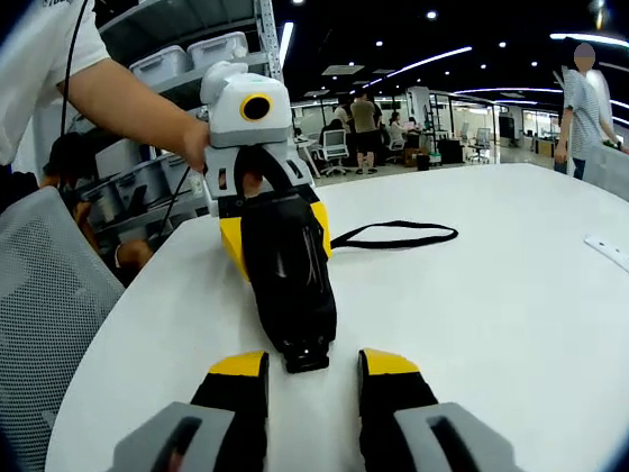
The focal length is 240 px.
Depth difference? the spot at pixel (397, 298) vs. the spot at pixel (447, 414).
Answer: That's about 0.118 meters.
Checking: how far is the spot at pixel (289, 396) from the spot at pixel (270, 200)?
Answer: About 0.111 meters.
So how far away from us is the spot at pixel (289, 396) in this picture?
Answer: Looks like 0.104 meters.
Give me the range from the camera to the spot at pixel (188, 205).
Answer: Its depth is about 0.902 meters.
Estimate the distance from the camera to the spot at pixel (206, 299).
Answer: I'd estimate 0.195 meters.
